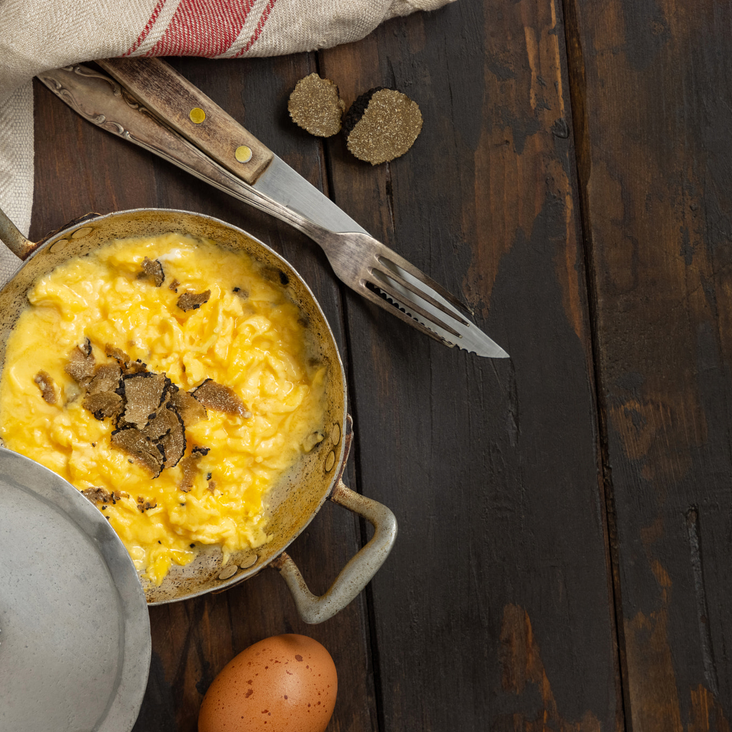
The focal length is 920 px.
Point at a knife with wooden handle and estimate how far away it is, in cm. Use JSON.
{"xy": [259, 184], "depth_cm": 37.5}
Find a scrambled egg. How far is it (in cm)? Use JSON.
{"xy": [186, 356], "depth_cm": 36.9}
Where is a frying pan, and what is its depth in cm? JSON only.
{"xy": [279, 498], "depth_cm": 38.3}
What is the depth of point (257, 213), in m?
0.388
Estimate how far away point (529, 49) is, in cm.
39.5
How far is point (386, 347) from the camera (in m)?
0.395
